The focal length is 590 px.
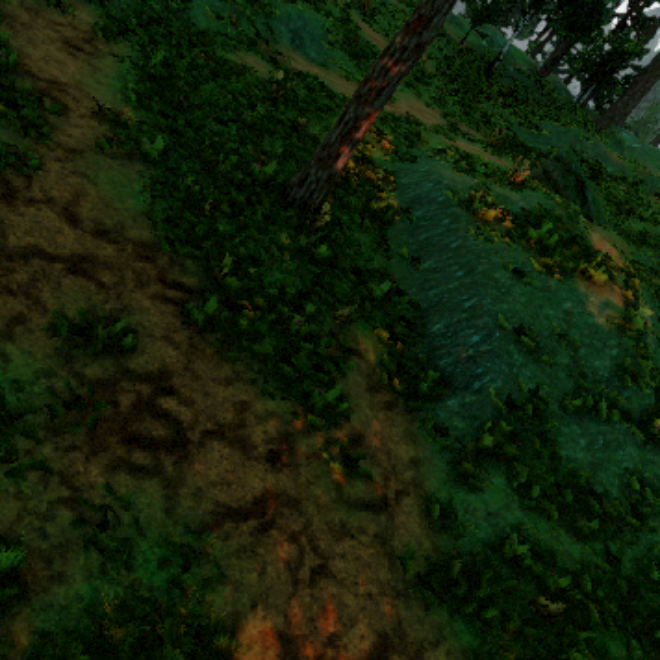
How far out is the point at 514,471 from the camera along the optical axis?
9.55 meters

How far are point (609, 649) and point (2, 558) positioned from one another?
7608 mm

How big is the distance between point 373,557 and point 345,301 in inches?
194

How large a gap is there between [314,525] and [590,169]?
24332mm

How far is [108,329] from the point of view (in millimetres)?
7454

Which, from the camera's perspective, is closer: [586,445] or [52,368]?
[52,368]

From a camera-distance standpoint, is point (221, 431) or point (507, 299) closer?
point (221, 431)

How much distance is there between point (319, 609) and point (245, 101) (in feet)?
37.9

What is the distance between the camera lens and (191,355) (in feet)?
27.1

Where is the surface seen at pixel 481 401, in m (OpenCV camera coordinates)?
(2.61, 1.25, 10.37)

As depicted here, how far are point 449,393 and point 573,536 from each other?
298 centimetres

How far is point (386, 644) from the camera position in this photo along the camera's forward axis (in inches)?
266

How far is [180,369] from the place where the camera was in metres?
7.93

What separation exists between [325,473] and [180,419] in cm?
212

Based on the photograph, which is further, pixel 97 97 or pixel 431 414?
pixel 97 97

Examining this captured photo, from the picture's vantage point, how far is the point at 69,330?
7208 mm

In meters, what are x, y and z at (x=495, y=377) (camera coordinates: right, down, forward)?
(2.92, 0.85, 10.59)

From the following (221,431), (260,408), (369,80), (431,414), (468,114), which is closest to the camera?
(221,431)

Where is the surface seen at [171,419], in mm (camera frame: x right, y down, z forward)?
(-1976, 1121, 7267)

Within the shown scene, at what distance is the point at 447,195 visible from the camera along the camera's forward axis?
14221 millimetres

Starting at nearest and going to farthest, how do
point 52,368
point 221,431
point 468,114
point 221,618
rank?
point 221,618 < point 52,368 < point 221,431 < point 468,114

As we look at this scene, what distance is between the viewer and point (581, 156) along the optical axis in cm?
2743

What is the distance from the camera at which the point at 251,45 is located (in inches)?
672
